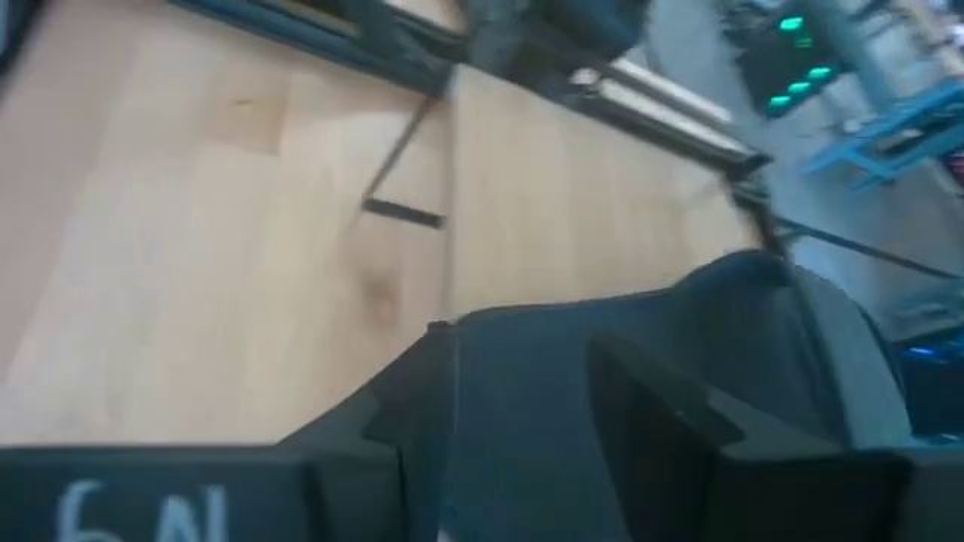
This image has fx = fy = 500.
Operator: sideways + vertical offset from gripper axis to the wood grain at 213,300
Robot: It's 16.5 centimetres left and 5.8 centimetres down.
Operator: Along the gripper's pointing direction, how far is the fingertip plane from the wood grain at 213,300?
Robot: 15.9 centimetres along the approach axis.
